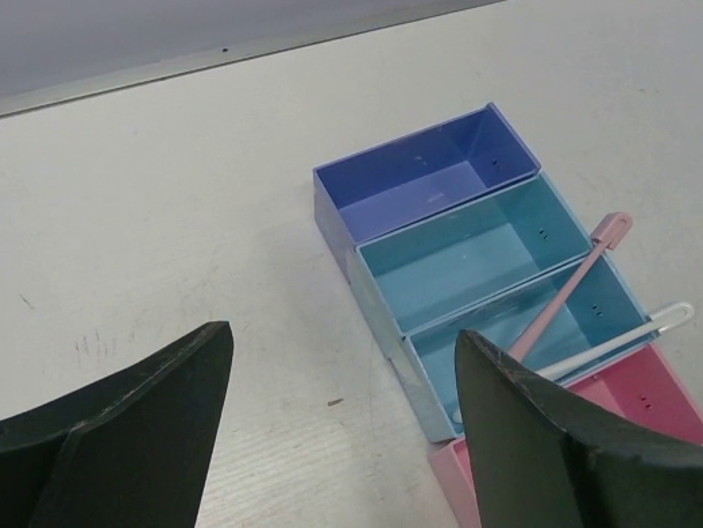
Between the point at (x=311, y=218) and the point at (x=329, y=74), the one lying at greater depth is the point at (x=329, y=74).
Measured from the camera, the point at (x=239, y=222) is 0.465 m away.
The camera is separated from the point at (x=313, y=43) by 0.565 m.
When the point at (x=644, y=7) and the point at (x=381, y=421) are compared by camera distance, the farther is the point at (x=644, y=7).
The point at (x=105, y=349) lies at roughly 0.409 m from the camera.
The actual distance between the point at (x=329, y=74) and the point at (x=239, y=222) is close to 0.190 m.
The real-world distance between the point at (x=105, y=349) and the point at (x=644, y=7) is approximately 0.691 m.
